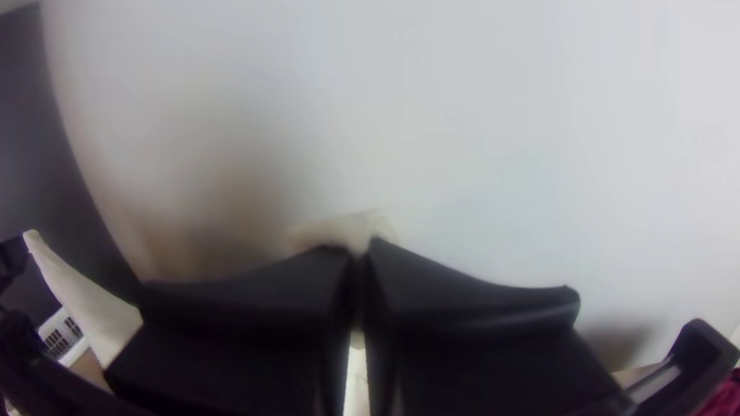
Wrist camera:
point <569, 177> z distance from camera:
302 mm
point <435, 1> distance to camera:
231 mm
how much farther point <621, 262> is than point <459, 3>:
103 mm
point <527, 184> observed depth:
315 mm
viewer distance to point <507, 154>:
300 mm
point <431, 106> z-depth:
281 mm
